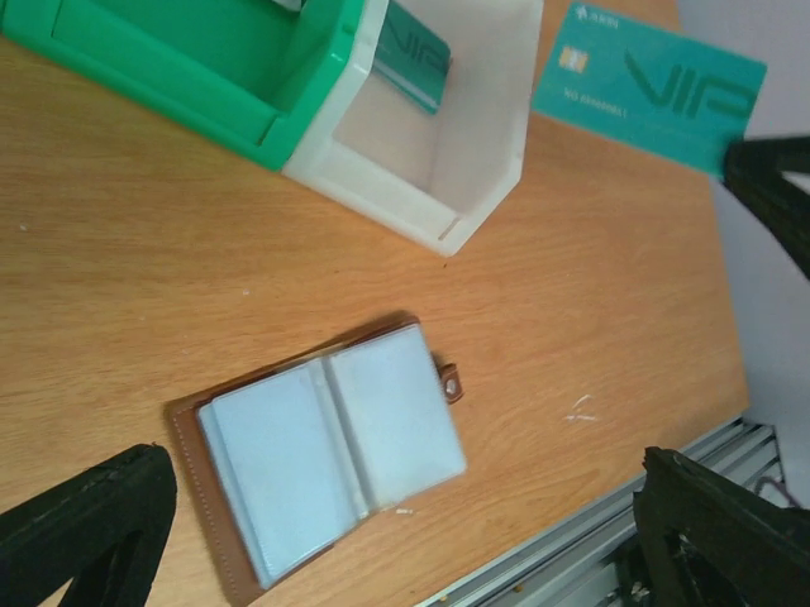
Prompt: Where along the depth axis is the white bin, counting from the camera? In inches, please. Roughly is fine.
Response: 14

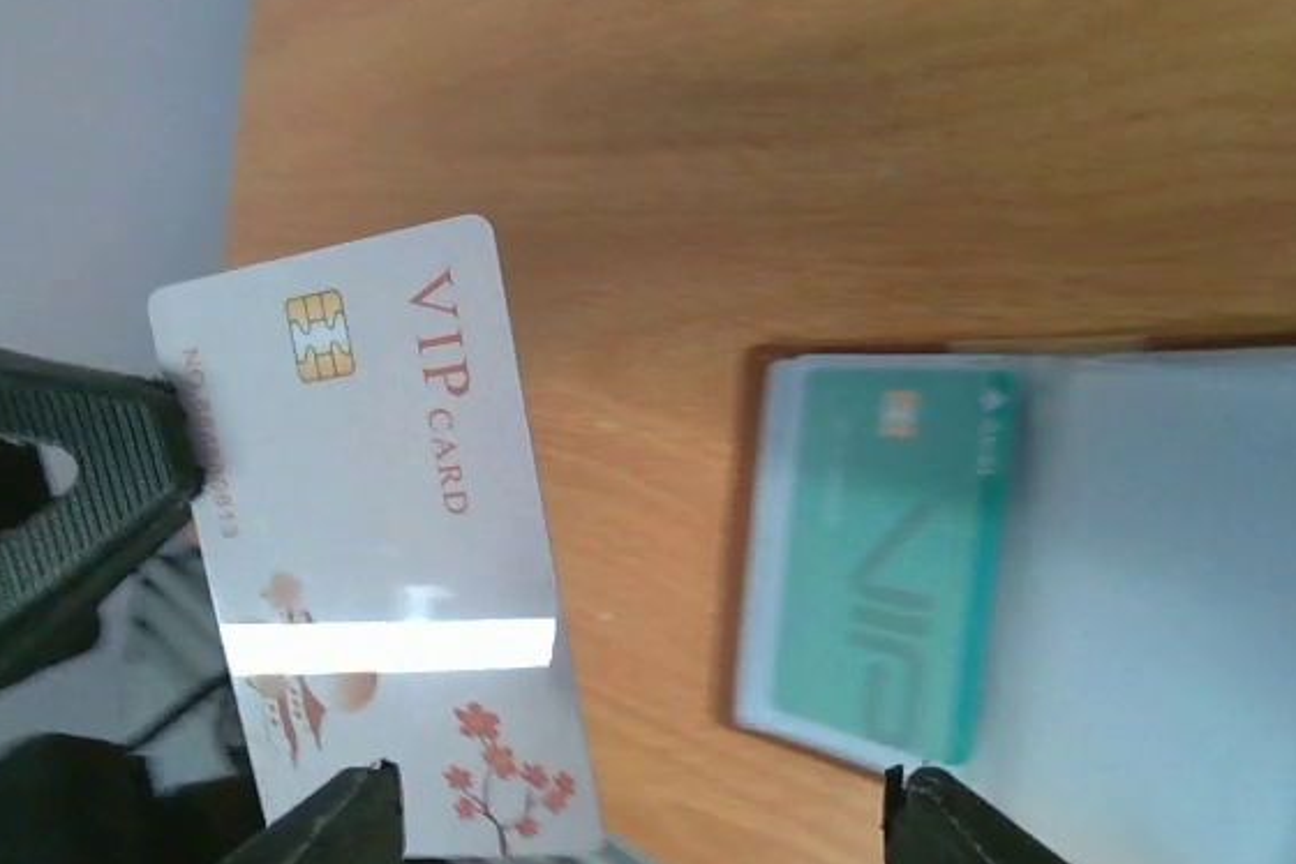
Prompt: Where along the depth axis is the teal credit card, counting from the camera? In inches, please. Roughly is fine.
Response: 8

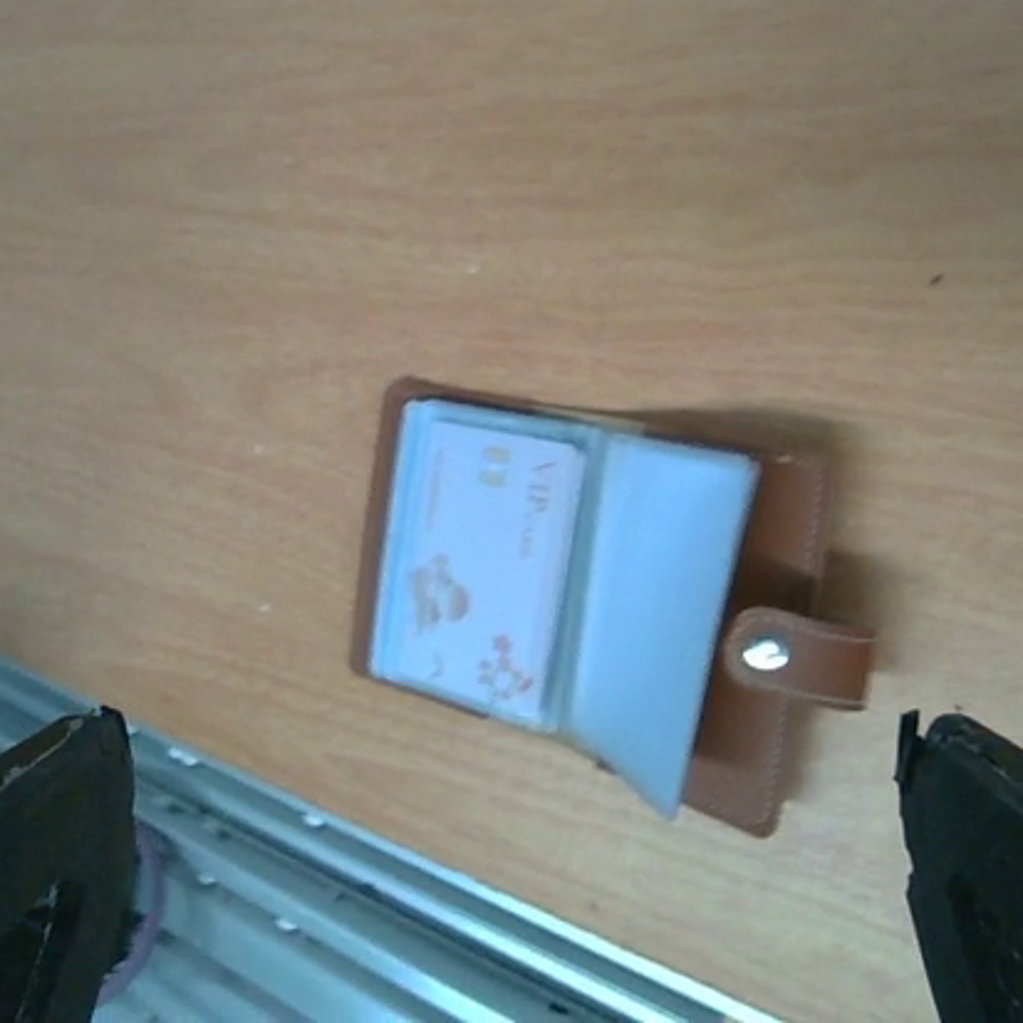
Prompt: Where along the depth axis is the pale VIP credit card, counting from the camera? In inches, please. Roughly is fine.
Response: 12

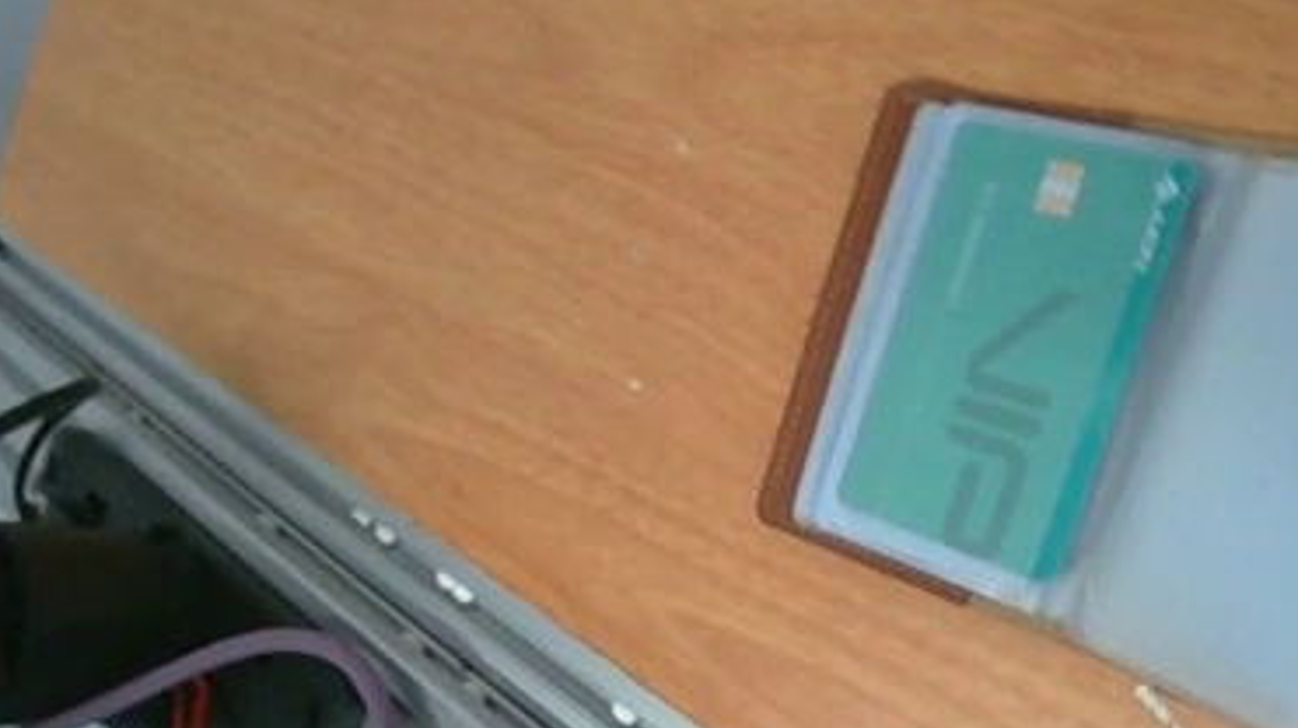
Prompt: Where along the depth axis is the teal credit card, counting from the camera? In inches, please. Roughly is fine.
Response: 11

